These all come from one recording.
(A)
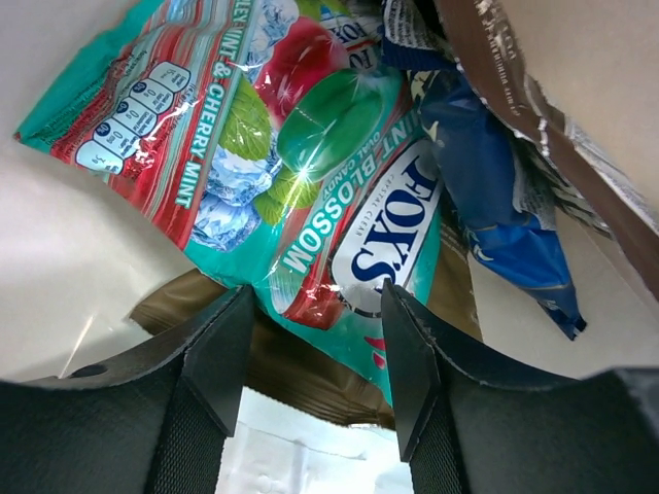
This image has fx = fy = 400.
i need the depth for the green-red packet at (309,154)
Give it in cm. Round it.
15 cm
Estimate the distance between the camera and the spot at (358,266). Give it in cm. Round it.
17 cm
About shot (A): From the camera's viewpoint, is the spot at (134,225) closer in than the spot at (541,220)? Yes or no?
Yes
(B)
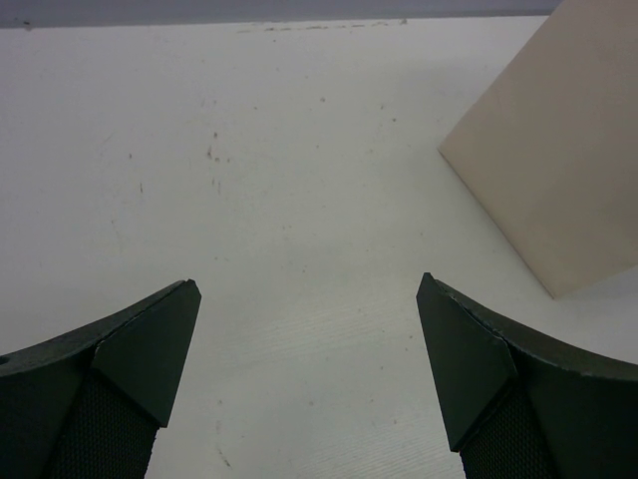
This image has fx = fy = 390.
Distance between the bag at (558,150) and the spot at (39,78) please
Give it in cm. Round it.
64 cm
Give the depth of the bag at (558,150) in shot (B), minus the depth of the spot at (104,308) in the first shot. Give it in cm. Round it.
27 cm
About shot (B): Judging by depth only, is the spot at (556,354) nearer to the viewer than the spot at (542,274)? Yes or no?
Yes
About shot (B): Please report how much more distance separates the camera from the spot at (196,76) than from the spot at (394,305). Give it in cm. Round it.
8 cm
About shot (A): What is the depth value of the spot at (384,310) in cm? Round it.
15 cm
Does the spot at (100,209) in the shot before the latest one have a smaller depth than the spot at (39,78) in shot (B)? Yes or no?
Yes
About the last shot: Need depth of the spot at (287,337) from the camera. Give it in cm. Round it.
43 cm
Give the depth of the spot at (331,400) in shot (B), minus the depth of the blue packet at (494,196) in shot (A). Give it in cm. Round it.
25 cm
